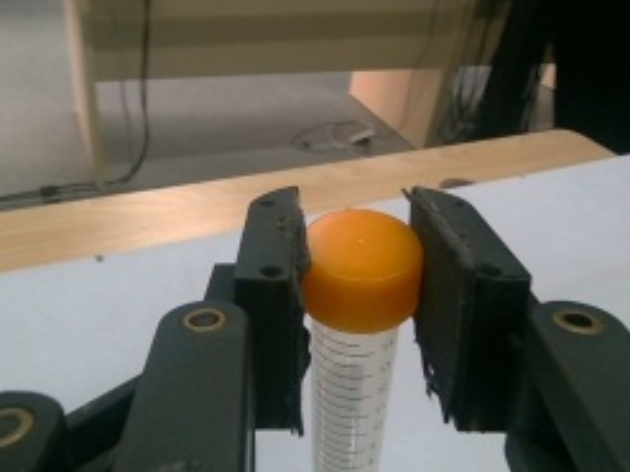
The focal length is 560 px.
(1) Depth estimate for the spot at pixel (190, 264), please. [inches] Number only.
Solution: 14.9
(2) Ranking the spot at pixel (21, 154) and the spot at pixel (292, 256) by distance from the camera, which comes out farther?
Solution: spot at pixel (21, 154)
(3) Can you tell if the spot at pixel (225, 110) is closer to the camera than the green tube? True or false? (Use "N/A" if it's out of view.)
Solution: N/A
